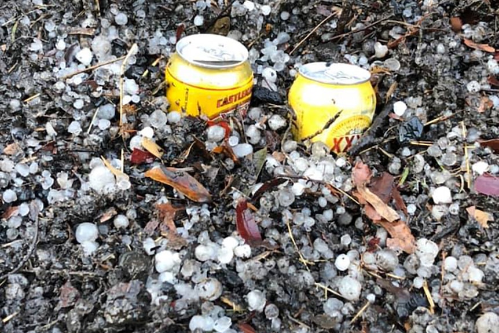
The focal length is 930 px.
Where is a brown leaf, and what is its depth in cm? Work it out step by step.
Pixel: (180, 182)
Edge pixels: (150, 169), (211, 197)
Apparent size = √((211 − 150)² + (197 − 169)²) = 67 px
True size ≈ 4.6 cm
Depth = focal length × true size / apparent size = 930 × 4.6 / 67 = 63.9 cm
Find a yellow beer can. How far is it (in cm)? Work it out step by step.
Pixel: (331, 103)
Edge pixels: (325, 63), (340, 152)
Apparent size = √((340 − 325)² + (152 − 63)²) = 90 px
True size ≈ 6.7 cm
Depth = focal length × true size / apparent size = 930 × 6.7 / 90 = 69.2 cm
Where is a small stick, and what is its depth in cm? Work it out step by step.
Pixel: (122, 79)
Edge pixels: (120, 128), (134, 43)
Apparent size = √((134 − 120)² + (128 − 43)²) = 86 px
True size ≈ 6.8 cm
Depth = focal length × true size / apparent size = 930 × 6.8 / 86 = 73.5 cm
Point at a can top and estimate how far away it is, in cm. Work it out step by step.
Pixel: (212, 51)
Edge pixels: (175, 47), (248, 55)
Apparent size = √((248 − 175)² + (55 − 47)²) = 73 px
True size ≈ 5.4 cm
Depth = focal length × true size / apparent size = 930 × 5.4 / 73 = 68.8 cm
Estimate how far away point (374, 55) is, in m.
0.769
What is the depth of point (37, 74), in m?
0.716
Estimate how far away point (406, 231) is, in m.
0.636
